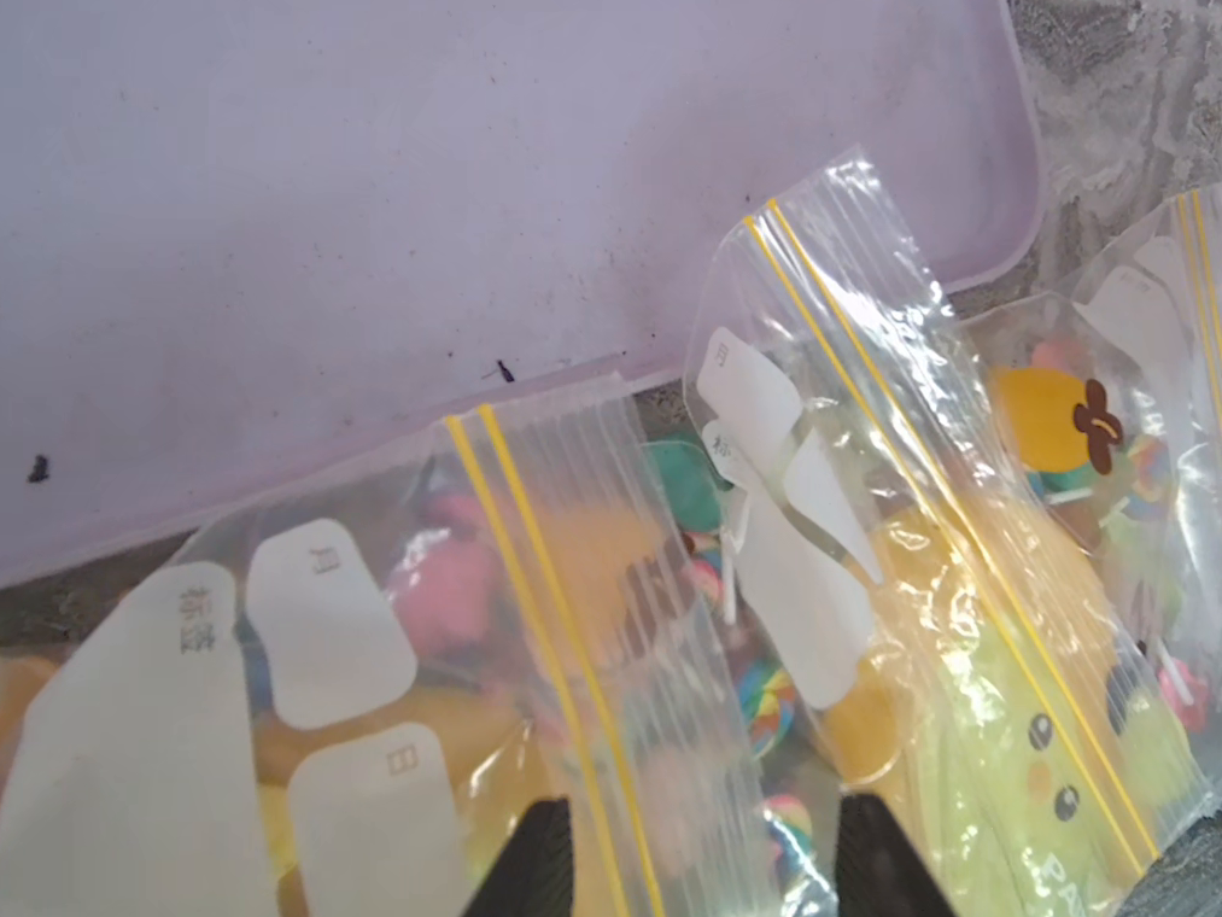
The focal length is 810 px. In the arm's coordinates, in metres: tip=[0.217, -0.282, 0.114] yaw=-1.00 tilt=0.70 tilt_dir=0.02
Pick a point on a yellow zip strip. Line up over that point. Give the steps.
Yellow zip strip: pixel (601, 827)
Where the gripper would land: (532, 658)
Offset right in the image ≈ -0.004 m
Offset up in the image ≈ -0.009 m
Image right, in the arm's axes = (cos(yaw), sin(yaw)) = (cos(-1.00), sin(-1.00)) = (0.540, -0.841)
Image up, in the arm's axes = (-sin(yaw), cos(yaw)) = (0.841, 0.540)
Move = offset right · image right + offset up · image up = -0.004 · (0.540, -0.841) + (-0.009) · (0.841, 0.540) = (-0.010, -0.001) m
Goal = tip + move = (0.217, -0.282) + (-0.010, -0.001) = (0.207, -0.283) m
Distance to move = √((-0.010)² + (-0.001)²) = 0.010 m
Lined up before moving (within 0.02 m)? 0.010 < 0.02, so yes
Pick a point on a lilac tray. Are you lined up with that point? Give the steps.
Lilac tray: pixel (191, 58)
Where the gripper would land: (532, 658)
Offset right in the image ≈ -0.075 m
Offset up in the image ≈ 0.120 m
Image right, in the arm's axes = (cos(yaw), sin(yaw)) = (cos(-1.00), sin(-1.00)) = (0.540, -0.841)
Image up, in the arm's axes = (-sin(yaw), cos(yaw)) = (0.841, 0.540)
Move = offset right · image right + offset up · image up = -0.075 · (0.540, -0.841) + 0.120 · (0.841, 0.540) = (0.060, 0.128) m
Goal = tip + move = (0.217, -0.282) + (0.060, 0.128) = (0.277, -0.154) m
Distance to move = √(0.060² + 0.128²) = 0.141 m
Lined up (within 0.02 m)? 0.141 ≥ 0.02, so no
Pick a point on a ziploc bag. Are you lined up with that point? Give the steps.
Ziploc bag: pixel (939, 615)
Where the gripper would land: (532, 658)
Offset right in the image ≈ 0.077 m
Offset up in the image ≈ 0.011 m
Image right, in the arm's axes = (cos(yaw), sin(yaw)) = (cos(-1.00), sin(-1.00)) = (0.540, -0.841)
Image up, in the arm's axes = (-sin(yaw), cos(yaw)) = (0.841, 0.540)
Move = offset right · image right + offset up · image up = 0.077 · (0.540, -0.841) + 0.011 · (0.841, 0.540) = (0.051, -0.059) m
Goal = tip + move = (0.217, -0.282) + (0.051, -0.059) = (0.268, -0.341) m
Distance to move = √(0.051² + (-0.059)²) = 0.078 m
Lined up (within 0.02 m)? 0.078 ≥ 0.02, so no
